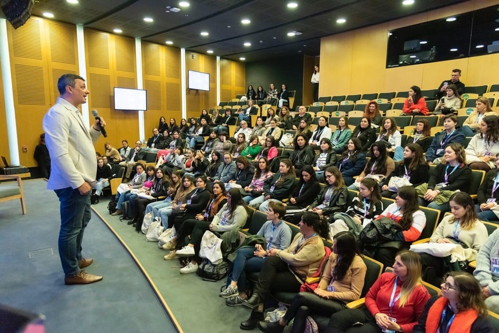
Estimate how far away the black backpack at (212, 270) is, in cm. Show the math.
Endpoints: (197, 270), (228, 271)
Physical size ≈ 31.9 cm
Size in the image = sqrt((228 - 197)^2 + (271 - 270)^2) = 31 px
Focal length ≈ 310 px
Depth = focal length * physical size / size in the image = 310 * 31.9 / 31 = 319.0 cm
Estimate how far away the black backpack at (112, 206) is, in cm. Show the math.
Endpoints: (112, 198), (111, 214)
Physical size ≈ 27.8 cm
Size in the image = sqrt((112 - 111)^2 + (214 - 198)^2) = 16 px
Depth = focal length * physical size / size in the image = 310 * 27.8 / 16 = 538.6 cm
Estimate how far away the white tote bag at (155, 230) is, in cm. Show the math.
Endpoints: (158, 220), (147, 241)
Physical size ≈ 31.7 cm
Size in the image = sqrt((158 - 147)^2 + (241 - 220)^2) = 24 px
Depth = focal length * physical size / size in the image = 310 * 31.7 / 24 = 409.5 cm
